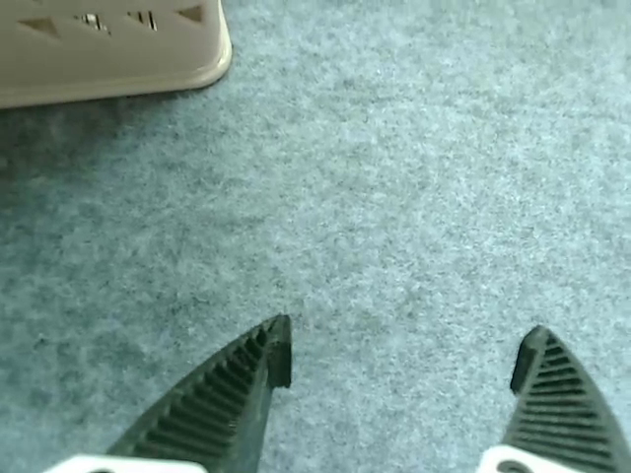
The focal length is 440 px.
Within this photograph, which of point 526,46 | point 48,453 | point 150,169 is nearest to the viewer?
point 48,453

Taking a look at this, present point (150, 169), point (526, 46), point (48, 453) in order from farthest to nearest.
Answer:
point (526, 46) > point (150, 169) > point (48, 453)

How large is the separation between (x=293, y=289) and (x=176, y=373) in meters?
0.05

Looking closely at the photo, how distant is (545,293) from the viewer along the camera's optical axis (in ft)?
0.58

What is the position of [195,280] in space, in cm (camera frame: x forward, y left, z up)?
(16.1, 4.8, -1.6)

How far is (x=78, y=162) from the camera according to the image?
0.534ft

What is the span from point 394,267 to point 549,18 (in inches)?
6.08

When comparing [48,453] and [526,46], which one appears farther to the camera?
[526,46]

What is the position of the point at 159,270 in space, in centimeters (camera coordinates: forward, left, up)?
(15.9, 6.1, -1.2)

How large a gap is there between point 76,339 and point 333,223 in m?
0.10

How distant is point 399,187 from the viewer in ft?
0.59

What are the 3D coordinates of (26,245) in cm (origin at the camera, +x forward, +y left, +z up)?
(15.0, 10.2, -0.3)

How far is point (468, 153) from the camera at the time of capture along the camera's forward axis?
0.621 ft

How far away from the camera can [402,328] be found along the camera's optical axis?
16.5cm

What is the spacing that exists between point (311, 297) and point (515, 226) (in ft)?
0.29

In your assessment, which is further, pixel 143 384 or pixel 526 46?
pixel 526 46

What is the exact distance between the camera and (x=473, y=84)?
0.653 ft

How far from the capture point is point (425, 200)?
0.18m

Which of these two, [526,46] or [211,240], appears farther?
[526,46]

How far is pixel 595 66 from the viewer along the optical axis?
21.5cm

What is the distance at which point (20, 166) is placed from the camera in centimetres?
15.8

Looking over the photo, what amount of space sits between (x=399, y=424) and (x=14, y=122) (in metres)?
0.18

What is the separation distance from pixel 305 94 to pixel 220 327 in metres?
0.10
